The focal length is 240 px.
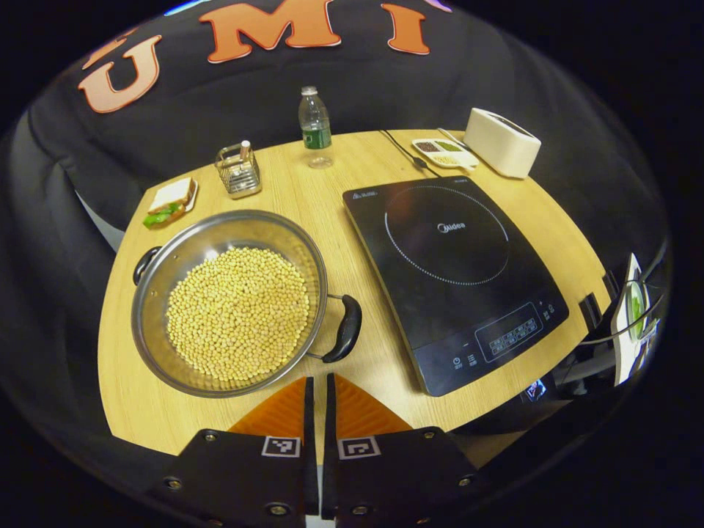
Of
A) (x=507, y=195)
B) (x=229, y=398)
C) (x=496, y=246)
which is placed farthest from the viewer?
(x=507, y=195)

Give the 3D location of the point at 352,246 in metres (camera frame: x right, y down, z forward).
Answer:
(0.001, -0.029, 0.349)

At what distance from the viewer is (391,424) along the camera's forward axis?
8.2cm

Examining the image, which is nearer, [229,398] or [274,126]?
[229,398]

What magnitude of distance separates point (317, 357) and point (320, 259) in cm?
12.2

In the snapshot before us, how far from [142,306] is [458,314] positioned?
38.1 cm

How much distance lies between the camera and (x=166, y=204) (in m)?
0.360

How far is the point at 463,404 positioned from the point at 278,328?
258 millimetres

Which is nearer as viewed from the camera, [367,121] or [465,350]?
[465,350]

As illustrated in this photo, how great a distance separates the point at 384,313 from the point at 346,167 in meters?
0.376

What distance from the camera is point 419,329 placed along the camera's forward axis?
230 millimetres

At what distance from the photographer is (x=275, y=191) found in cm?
43.4

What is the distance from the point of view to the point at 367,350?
0.258 metres

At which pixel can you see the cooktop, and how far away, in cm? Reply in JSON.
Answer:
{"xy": [453, 270], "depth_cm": 27.0}

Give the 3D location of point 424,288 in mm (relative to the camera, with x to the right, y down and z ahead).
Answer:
(84, 31, 257)

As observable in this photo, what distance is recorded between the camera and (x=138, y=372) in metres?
0.206

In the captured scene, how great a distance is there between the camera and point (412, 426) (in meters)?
0.202

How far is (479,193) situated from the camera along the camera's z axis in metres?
0.363
